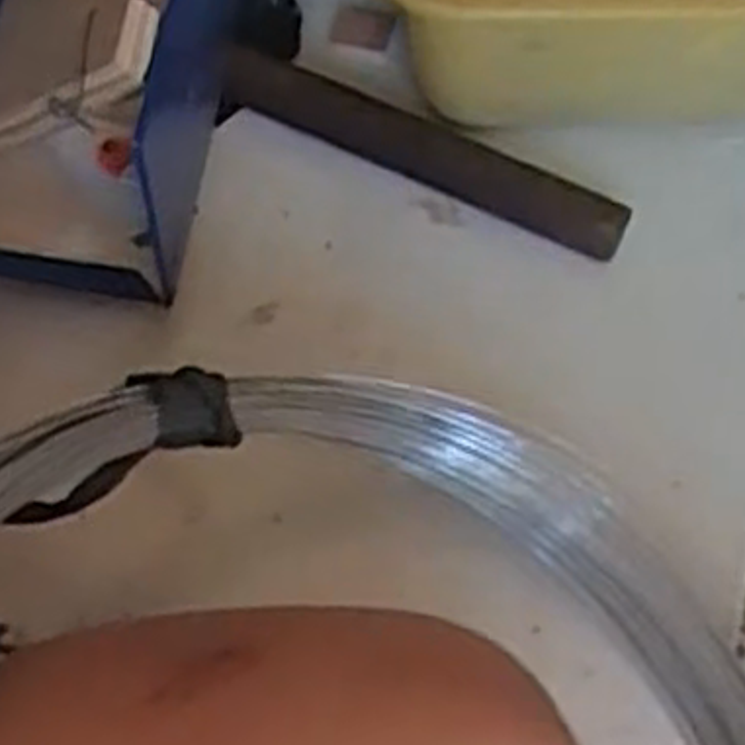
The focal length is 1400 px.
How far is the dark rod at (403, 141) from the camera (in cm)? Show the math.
Edge pixels: (225, 72), (623, 234)
Real size ≈ 17.7 cm
Size in the image = √((623 - 225)² + (234 - 72)²) = 430 px
Depth = focal length · real size / size in the image = 1400 · 17.7 / 430 = 57.6 cm
